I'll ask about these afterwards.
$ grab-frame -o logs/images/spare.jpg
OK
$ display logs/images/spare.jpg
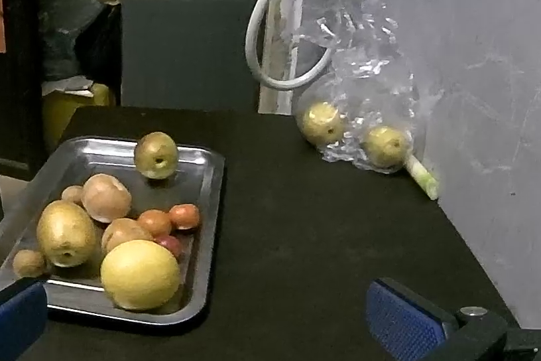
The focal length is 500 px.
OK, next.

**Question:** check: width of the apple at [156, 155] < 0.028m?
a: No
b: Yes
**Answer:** a: No

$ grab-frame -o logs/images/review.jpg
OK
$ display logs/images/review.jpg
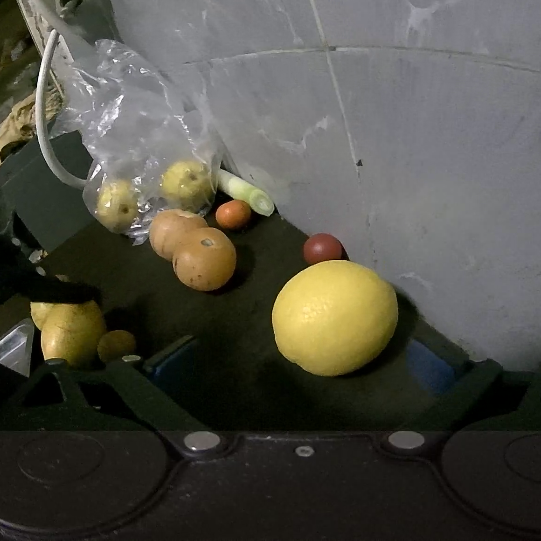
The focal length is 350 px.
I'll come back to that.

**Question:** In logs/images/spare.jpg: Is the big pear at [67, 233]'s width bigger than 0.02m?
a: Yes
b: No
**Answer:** a: Yes

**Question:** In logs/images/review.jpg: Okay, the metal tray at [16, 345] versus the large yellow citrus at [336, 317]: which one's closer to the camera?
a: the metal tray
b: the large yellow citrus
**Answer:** b: the large yellow citrus

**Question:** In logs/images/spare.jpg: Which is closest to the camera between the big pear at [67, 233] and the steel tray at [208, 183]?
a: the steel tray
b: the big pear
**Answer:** b: the big pear

